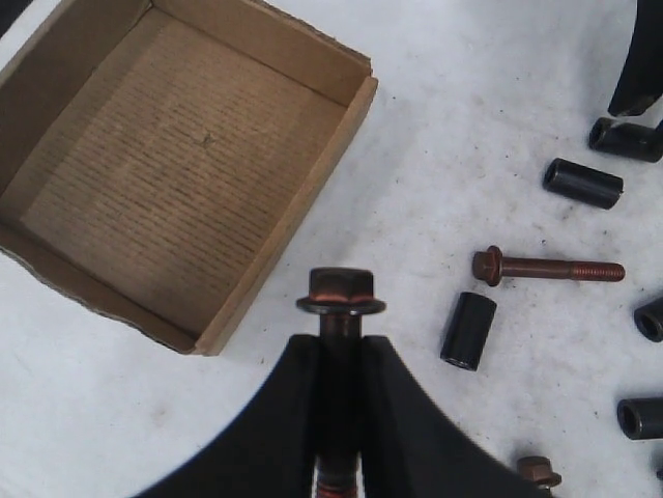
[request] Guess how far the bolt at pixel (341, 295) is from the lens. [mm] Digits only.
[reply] 109
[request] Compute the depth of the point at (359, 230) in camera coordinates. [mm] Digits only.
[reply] 265
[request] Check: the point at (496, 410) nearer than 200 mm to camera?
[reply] No.
